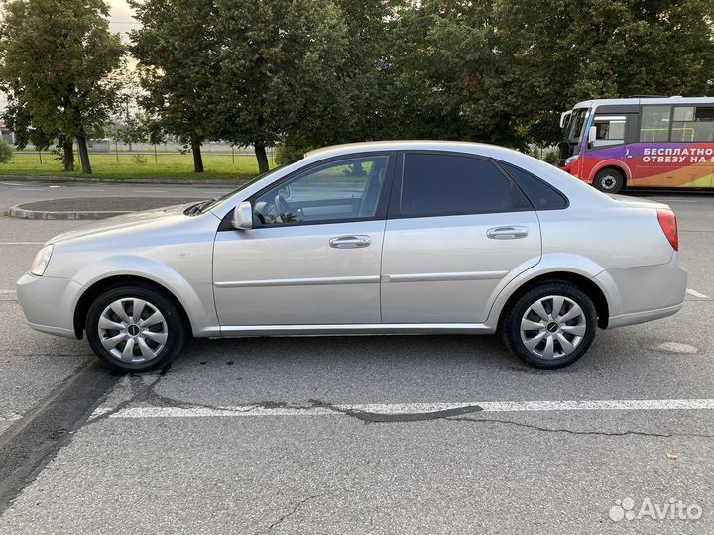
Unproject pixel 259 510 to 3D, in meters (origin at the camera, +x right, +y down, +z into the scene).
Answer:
(-0.44, 1.08, 2.55)

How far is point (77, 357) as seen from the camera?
4.35 metres

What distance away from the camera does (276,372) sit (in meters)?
4.07

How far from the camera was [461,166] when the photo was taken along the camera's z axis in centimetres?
408

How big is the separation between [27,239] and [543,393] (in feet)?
28.2

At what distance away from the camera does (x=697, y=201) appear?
15.6 m

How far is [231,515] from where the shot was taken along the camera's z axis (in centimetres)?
252

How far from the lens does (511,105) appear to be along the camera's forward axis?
22.4 m

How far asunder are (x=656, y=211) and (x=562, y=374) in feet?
4.46

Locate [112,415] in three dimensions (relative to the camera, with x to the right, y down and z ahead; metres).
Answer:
(-1.46, 0.89, 3.42)

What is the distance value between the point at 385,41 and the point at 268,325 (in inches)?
968

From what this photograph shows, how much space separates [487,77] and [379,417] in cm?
2191

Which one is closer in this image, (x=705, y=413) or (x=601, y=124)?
(x=705, y=413)

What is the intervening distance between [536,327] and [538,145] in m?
23.2

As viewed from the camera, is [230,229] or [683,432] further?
[230,229]

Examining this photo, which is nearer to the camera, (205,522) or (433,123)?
(205,522)

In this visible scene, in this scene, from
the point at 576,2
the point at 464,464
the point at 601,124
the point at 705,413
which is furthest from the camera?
the point at 576,2

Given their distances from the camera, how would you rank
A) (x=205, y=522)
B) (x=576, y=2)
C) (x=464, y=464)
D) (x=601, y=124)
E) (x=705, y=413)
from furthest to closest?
(x=576, y=2) → (x=601, y=124) → (x=705, y=413) → (x=464, y=464) → (x=205, y=522)

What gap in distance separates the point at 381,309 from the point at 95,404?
193 cm

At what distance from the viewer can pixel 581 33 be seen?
19.9 meters

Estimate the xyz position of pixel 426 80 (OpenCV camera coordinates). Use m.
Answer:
(3.08, -8.25, 25.25)

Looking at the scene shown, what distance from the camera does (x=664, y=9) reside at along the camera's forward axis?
65.7 ft

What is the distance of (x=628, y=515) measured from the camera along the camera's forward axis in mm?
2518
